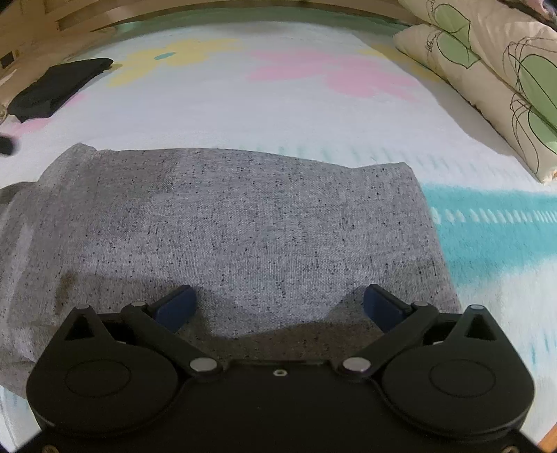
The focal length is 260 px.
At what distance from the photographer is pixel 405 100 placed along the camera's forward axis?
1.050 feet

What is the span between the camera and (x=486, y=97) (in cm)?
29.4

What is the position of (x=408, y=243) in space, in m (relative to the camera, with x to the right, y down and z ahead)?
(0.091, 0.006, 0.174)

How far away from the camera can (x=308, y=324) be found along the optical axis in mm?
145

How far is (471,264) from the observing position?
0.169m

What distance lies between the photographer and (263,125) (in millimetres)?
255

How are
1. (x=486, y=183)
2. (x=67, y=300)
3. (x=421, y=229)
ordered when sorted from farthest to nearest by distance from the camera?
(x=486, y=183) → (x=421, y=229) → (x=67, y=300)

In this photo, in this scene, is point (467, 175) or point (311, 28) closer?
point (467, 175)

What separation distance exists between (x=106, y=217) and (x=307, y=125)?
0.215m

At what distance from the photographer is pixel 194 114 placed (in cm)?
26.9

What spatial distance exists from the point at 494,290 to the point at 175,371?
0.223m

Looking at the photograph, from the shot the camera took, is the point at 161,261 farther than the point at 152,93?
No

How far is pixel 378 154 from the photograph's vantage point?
0.238m

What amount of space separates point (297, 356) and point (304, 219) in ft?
0.311

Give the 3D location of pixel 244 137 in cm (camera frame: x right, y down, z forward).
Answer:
(-3.8, -9.7, 24.3)

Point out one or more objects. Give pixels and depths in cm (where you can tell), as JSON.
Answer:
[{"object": "grey speckled pants", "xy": [237, 223], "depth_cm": 18.0}, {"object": "flowered bedsheet", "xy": [279, 98], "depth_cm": 29.2}, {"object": "folded black garment", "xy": [56, 89]}]

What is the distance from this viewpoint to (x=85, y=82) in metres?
0.355

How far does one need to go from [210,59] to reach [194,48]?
4.54 inches
